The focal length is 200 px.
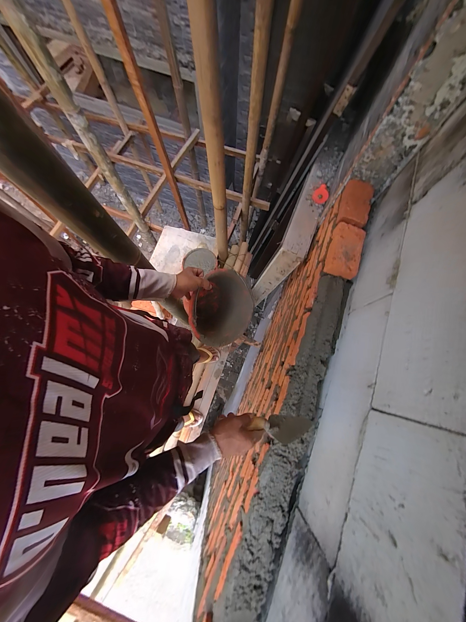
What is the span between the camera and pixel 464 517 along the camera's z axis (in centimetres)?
24.0

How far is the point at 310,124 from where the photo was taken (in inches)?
52.53

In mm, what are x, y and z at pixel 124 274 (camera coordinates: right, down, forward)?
(-231, -78, 433)

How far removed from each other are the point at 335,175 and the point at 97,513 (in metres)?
1.614

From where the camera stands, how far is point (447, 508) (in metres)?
0.257

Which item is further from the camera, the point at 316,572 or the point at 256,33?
the point at 256,33

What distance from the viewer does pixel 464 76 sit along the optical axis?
1.677ft

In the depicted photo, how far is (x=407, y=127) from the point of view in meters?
0.639

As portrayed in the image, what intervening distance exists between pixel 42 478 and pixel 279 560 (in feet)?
2.399

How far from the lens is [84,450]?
183 millimetres

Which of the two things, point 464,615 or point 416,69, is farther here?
point 416,69

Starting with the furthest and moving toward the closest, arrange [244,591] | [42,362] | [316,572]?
[244,591] → [316,572] → [42,362]

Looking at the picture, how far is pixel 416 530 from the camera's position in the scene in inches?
11.11

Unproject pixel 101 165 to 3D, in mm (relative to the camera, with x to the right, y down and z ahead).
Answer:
(-770, -847, 1184)

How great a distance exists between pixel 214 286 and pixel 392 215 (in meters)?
0.667

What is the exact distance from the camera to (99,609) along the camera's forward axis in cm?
105.7

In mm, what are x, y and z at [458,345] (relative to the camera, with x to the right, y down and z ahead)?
(364, 57, 325)

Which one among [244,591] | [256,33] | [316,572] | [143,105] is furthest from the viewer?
[143,105]

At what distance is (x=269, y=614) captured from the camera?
0.509m

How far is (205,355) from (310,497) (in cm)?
93.5

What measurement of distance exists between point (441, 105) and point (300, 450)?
42.12 inches

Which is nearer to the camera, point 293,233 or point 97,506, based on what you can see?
point 97,506

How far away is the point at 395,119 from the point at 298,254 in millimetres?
539
